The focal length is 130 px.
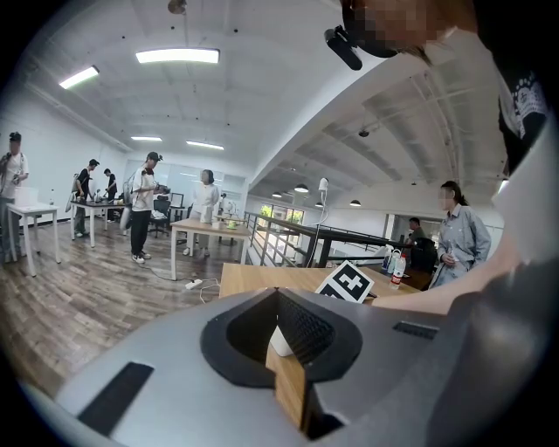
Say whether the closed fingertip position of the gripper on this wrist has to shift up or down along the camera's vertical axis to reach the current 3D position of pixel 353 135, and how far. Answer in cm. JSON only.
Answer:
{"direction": "up", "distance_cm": 247.4}

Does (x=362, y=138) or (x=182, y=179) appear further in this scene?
(x=182, y=179)

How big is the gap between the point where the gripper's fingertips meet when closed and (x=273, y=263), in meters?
1.73

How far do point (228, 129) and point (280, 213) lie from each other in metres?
4.01

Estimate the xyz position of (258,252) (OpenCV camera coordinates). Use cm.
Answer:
(-41.0, 61.4, 271.9)

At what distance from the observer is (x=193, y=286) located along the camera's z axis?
1360 millimetres

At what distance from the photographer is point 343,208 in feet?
19.72

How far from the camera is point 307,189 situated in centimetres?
439.3

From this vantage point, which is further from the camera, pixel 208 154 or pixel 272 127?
pixel 208 154

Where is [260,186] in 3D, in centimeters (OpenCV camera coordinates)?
(-77.5, -172.8, 590.3)

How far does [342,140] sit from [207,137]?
185.71 inches

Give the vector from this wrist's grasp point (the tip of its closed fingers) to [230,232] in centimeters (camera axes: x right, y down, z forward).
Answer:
(-59.6, 5.8, 146.6)

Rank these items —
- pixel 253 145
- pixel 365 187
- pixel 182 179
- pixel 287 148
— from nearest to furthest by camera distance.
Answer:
pixel 287 148, pixel 182 179, pixel 253 145, pixel 365 187

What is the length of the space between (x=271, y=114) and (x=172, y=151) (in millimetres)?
3752

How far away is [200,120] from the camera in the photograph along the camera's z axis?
315.5 centimetres

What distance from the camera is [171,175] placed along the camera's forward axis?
380.0 centimetres

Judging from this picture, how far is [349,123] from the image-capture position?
2.52 metres

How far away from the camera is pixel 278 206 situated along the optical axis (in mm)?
6020

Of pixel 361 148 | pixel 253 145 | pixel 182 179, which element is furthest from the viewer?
pixel 253 145

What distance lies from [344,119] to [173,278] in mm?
4448

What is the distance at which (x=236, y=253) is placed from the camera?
298.2 centimetres

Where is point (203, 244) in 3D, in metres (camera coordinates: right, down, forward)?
(-1.500, 0.428, 2.431)

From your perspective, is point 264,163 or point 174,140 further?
point 174,140

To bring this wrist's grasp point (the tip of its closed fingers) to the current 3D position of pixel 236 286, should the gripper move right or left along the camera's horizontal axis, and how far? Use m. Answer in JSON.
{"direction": "left", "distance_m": 0.171}

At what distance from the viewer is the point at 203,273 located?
1757 millimetres

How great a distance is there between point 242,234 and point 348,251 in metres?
5.41

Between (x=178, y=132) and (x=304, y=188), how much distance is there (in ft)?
16.84
